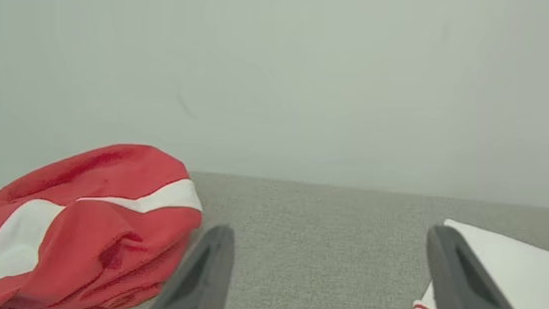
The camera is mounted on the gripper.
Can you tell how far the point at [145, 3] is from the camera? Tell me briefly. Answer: Approximately 57 centimetres.
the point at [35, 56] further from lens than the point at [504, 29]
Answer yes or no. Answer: yes
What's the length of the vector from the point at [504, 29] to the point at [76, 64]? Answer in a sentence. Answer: I'd say 50 centimetres.
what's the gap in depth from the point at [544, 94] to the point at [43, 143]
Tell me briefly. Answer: 15 centimetres farther.
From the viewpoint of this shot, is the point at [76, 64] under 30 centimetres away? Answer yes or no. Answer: no
